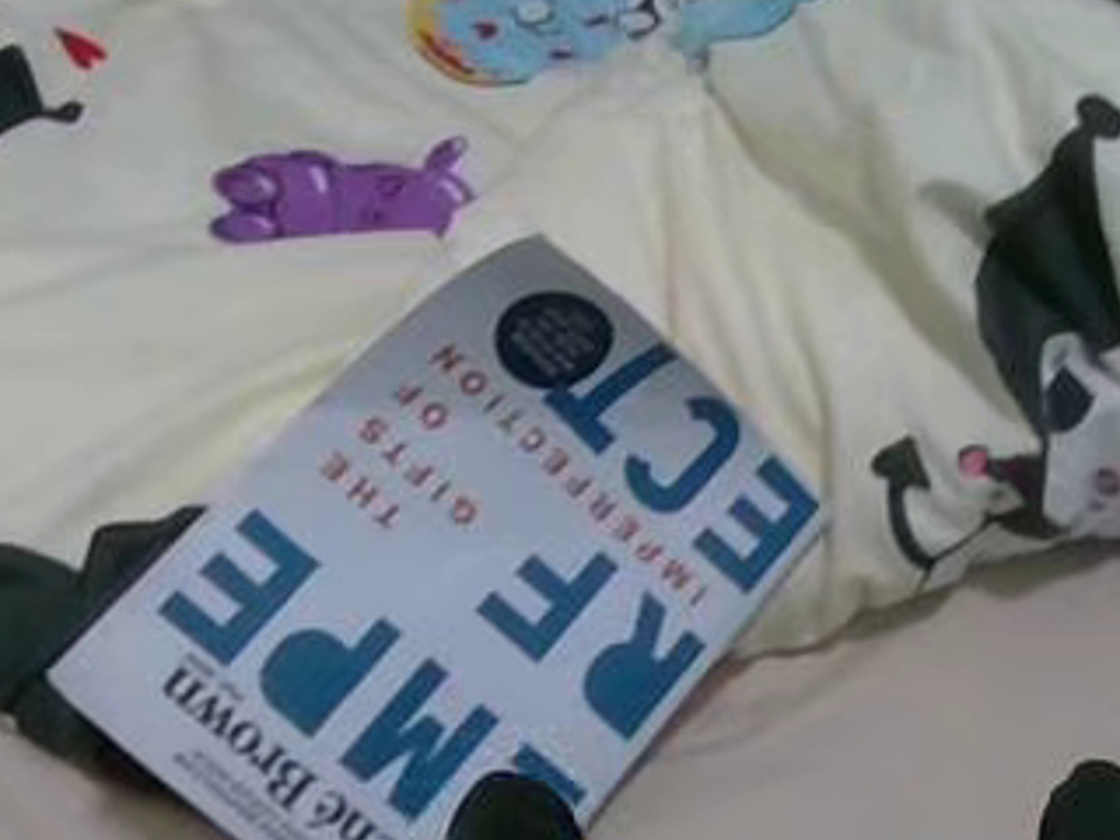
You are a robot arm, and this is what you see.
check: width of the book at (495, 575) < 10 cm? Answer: no
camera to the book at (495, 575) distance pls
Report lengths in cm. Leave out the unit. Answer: 41.6
